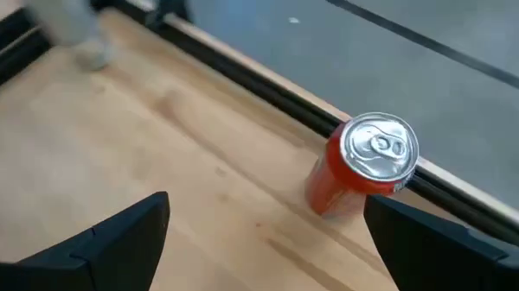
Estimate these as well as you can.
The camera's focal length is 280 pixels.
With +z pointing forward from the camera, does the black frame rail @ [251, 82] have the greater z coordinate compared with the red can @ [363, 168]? Yes.
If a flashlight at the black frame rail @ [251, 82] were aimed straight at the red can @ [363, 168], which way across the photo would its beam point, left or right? Right.
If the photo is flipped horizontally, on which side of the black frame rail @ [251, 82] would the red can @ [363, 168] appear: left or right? Left.
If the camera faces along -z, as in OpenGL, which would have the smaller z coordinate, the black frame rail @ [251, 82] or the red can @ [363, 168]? The black frame rail.
